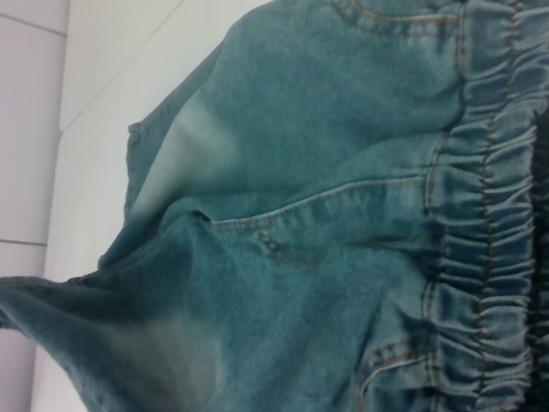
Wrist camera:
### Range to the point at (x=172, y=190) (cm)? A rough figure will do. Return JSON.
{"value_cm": 44}

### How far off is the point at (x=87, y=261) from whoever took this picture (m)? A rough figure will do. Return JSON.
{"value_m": 0.69}

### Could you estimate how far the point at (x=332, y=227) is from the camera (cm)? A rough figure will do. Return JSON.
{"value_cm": 29}

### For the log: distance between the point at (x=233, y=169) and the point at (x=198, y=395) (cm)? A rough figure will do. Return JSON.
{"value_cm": 17}

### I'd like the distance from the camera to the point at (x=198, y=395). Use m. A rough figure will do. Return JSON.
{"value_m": 0.39}

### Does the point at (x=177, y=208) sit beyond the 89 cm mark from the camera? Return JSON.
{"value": false}

